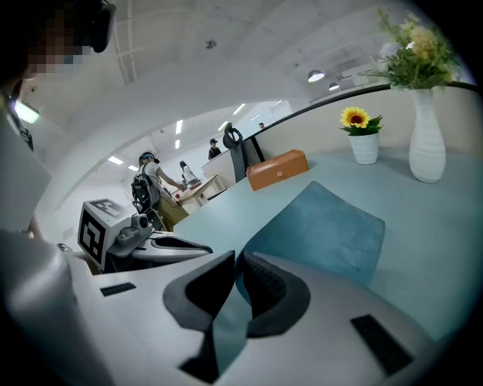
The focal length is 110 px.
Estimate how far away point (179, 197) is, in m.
1.497
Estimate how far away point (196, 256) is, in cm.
12.8
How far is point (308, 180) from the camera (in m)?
0.343
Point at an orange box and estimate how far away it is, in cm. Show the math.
Location: (290, 163)
Opposite edges: (249, 180), (305, 158)
Span in pixels = √((305 − 249)² + (180 − 158)²) = 60 px
Actual span ≈ 23.5 cm
Depth = focal length × actual span / span in pixels = 110 × 23.5 / 60 = 43.1 cm
